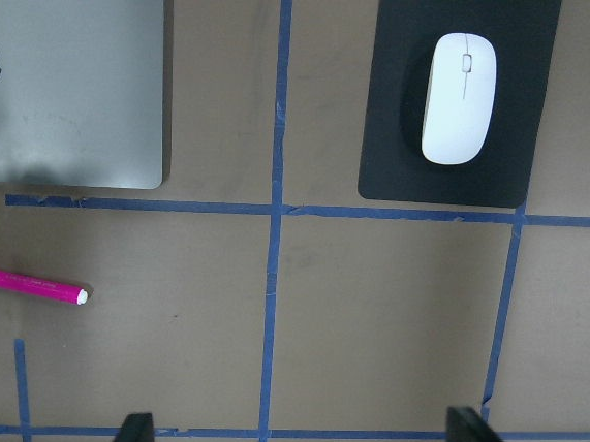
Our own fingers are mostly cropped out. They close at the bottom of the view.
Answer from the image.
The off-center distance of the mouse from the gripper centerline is 15.7 centimetres to the right.
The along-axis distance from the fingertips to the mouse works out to 26.9 centimetres.
